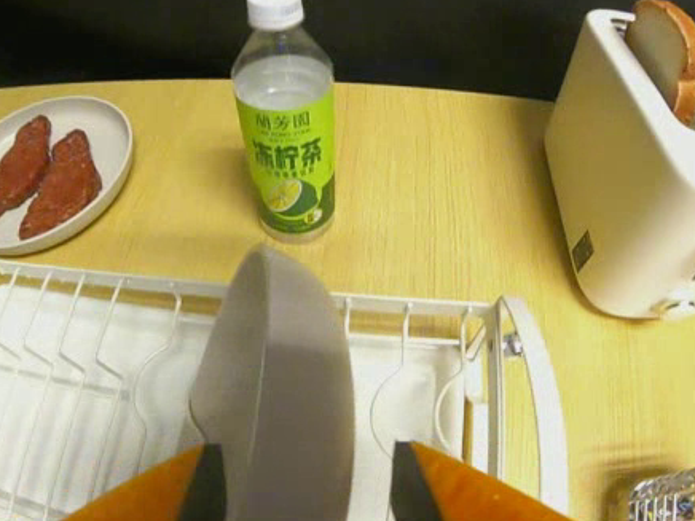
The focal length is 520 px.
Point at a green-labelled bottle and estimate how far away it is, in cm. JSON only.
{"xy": [284, 129], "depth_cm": 29.7}
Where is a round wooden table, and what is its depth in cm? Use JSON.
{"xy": [458, 191], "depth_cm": 42.0}
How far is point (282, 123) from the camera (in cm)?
29.3
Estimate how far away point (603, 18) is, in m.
0.322
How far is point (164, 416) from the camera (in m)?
0.307
